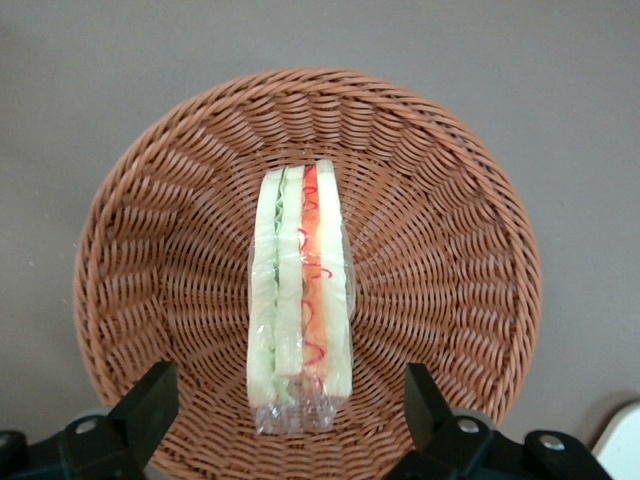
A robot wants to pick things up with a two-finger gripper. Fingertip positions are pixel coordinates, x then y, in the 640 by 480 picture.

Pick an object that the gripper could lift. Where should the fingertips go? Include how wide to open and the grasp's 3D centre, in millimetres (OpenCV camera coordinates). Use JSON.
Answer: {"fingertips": [[234, 296], [366, 292]], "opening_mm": 68, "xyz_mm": [-12, 26, 201]}

